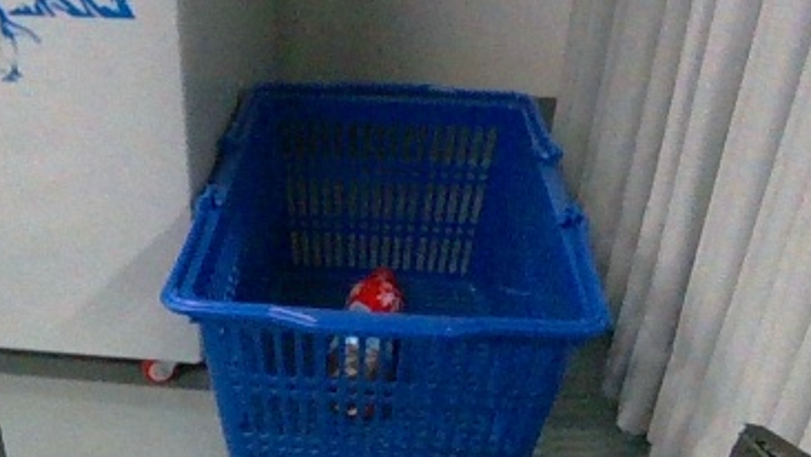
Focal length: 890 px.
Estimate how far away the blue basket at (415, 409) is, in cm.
67.7
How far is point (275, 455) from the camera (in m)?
0.798
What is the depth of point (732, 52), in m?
0.638
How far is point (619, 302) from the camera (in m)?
0.885
